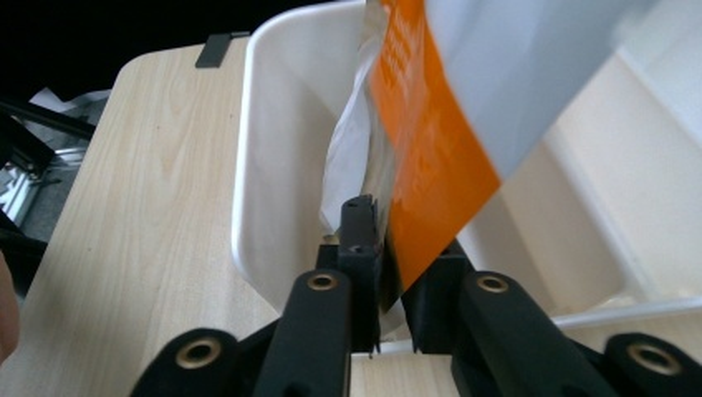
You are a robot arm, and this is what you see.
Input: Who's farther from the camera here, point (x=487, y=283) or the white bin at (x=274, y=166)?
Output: The white bin at (x=274, y=166), it's more distant.
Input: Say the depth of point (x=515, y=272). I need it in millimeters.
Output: Looks like 179 millimetres.
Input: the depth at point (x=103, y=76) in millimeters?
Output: It's 1075 millimetres away.
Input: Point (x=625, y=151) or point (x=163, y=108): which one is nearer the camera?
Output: The nearer one is point (x=625, y=151).
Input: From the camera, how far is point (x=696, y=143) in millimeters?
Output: Estimated at 139 millimetres.
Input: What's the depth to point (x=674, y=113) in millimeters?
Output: The camera is 145 millimetres from point (x=674, y=113).
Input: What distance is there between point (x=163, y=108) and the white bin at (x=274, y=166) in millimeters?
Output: That's roughly 189 millimetres.
